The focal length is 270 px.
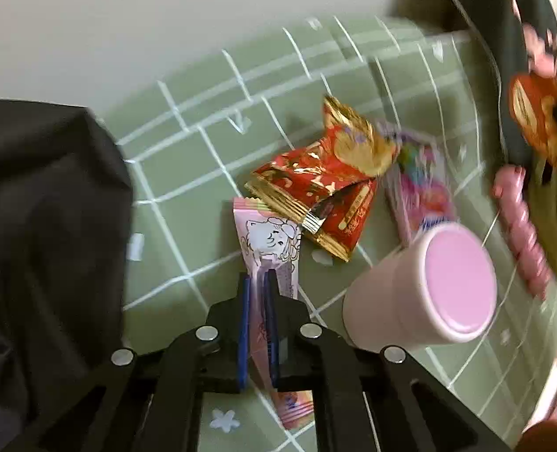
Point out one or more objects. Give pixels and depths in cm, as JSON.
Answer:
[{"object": "long pink wrapper", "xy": [272, 242], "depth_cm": 12.9}, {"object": "green tablecloth", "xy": [186, 172], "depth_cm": 15.3}, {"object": "crumpled red-and-gold wrapper", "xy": [323, 180], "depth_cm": 13.4}]

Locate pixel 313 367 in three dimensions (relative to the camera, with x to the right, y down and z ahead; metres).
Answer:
(0.011, 0.041, 0.071)

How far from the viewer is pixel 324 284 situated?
0.142m

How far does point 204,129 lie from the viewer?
157mm

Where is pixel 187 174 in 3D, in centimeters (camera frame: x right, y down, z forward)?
(-5.4, -3.1, 15.3)

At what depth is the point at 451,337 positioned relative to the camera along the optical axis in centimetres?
7.2

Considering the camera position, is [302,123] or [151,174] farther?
[302,123]

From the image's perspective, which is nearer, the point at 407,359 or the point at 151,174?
the point at 407,359

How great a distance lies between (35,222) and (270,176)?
0.135 metres

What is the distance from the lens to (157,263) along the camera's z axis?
13.1 centimetres

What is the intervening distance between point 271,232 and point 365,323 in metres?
0.062

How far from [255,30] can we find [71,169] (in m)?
0.150

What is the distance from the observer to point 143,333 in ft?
0.373

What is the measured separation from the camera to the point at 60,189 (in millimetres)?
113

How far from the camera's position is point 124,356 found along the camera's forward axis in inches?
2.46

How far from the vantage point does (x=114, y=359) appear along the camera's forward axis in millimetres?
61

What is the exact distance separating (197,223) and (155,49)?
0.111m

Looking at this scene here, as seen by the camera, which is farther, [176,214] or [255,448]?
[176,214]
